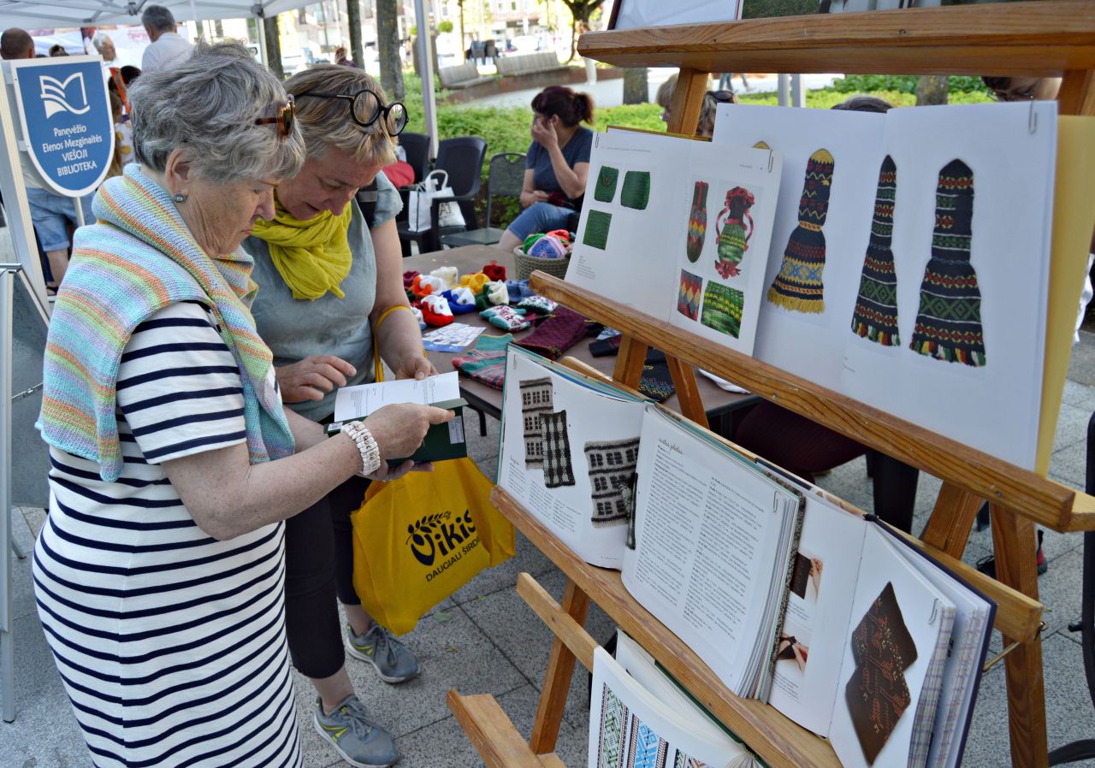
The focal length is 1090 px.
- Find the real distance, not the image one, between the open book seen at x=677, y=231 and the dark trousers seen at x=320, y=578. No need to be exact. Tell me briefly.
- Approximately 1.0 metres.
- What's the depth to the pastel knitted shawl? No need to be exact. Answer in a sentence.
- It's about 1.5 metres away.
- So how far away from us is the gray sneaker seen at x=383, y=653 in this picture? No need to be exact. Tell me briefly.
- Around 2.6 metres.
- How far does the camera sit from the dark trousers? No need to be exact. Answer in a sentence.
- Its depth is about 2.1 metres.
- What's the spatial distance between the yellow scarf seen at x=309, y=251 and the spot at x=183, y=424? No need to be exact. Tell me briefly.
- About 0.6 metres, straight-line.
